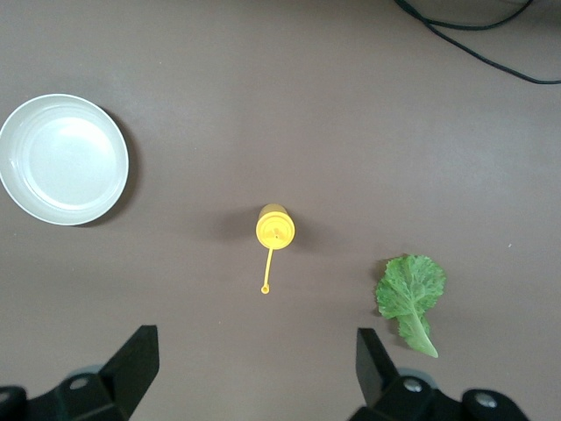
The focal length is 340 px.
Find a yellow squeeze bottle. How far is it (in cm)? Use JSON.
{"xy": [275, 230], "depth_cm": 40.8}
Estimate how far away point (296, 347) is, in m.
0.587
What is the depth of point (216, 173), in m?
0.549
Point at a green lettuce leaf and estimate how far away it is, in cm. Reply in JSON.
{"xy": [409, 288], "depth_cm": 55.9}
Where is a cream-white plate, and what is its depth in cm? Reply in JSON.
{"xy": [63, 149], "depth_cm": 53.3}
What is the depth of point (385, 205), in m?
0.563
